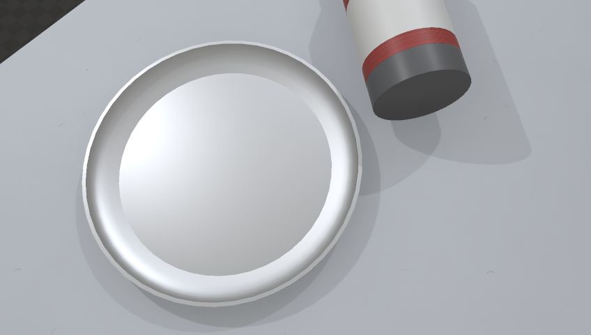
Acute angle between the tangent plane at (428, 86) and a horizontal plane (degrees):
90
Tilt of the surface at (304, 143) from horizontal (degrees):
0
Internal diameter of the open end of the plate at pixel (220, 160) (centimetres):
14.8
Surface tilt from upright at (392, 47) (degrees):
58
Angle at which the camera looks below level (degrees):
70
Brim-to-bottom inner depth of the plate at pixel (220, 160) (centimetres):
1.0
